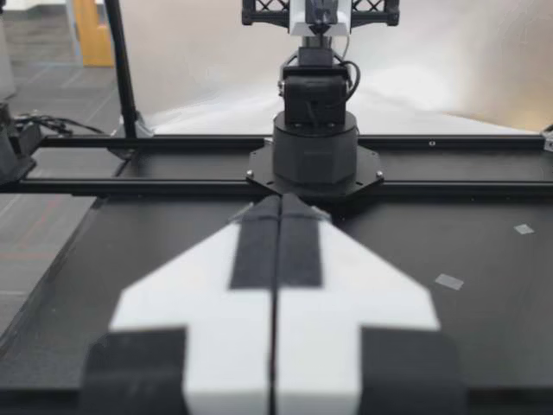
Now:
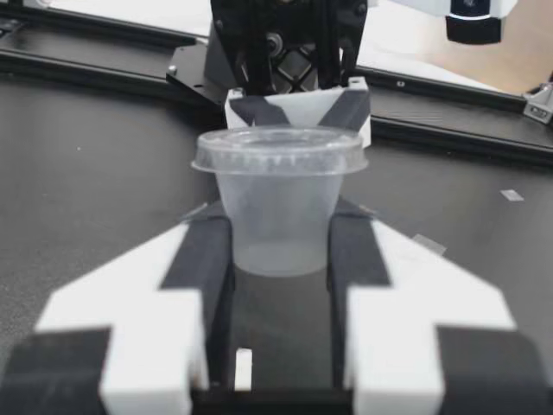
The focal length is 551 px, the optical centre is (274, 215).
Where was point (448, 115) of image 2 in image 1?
[473, 164]
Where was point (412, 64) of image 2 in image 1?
[444, 121]
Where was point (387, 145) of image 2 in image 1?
[419, 202]
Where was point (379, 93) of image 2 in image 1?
[415, 155]
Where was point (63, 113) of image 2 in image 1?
[179, 220]
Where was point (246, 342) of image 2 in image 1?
hidden
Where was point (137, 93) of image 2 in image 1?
[227, 194]
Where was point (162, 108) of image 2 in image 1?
[246, 203]
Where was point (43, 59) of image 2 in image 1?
[160, 181]
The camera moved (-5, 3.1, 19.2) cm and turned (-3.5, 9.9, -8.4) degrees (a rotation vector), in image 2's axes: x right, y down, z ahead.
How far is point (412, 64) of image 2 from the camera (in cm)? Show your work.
Match in image 1: (444, 121)
Lens distortion: small
Without the rotation = (444, 121) rotated by (3.5, -9.9, 8.4) degrees = (359, 109)
Disparity in x = 359 - 412 = -53 px
Pixels from centre = 359 - 274 = 85 px
Depth = (focal length × move right - pixels from centre × move ahead) / disparity = (551 × (-5) - 85 × 19.2) / (-53) = (-2755 - 1632) / (-53) = -4387 / (-53) = 82.8 cm
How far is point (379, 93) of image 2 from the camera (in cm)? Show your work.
Match in image 1: (415, 155)
Lens distortion: small
Without the rotation = (415, 155) rotated by (3.5, -9.9, 8.4) degrees = (327, 137)
Disparity in x = 327 - 379 = -52 px
Pixels from centre = 327 - 274 = 53 px
Depth = (focal length × move right - pixels from centre × move ahead) / disparity = (551 × (-5) - 53 × 19.2) / (-52) = (-2755 - 1017.6) / (-52) = -3772.6 / (-52) = 72.5 cm
